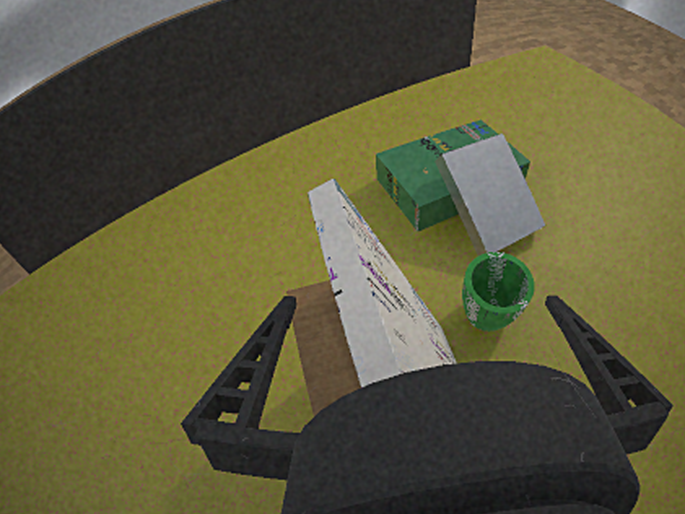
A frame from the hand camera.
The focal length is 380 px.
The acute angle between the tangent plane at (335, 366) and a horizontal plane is 0 degrees.
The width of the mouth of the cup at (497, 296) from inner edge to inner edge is 4.1 cm.
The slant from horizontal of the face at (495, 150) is 33 degrees.
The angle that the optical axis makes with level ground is 53 degrees.
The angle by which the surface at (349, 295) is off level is 20 degrees.
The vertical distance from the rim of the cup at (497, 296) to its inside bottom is 4.1 cm.
